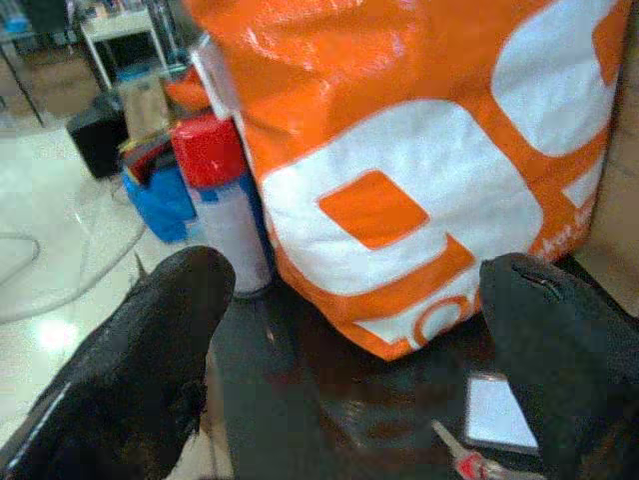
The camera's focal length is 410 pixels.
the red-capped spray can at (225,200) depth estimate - 36.9cm
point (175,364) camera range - 7.2cm
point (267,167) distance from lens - 28.9cm
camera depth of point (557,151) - 28.1cm
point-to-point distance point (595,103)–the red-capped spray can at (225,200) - 29.3cm
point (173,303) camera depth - 7.2cm
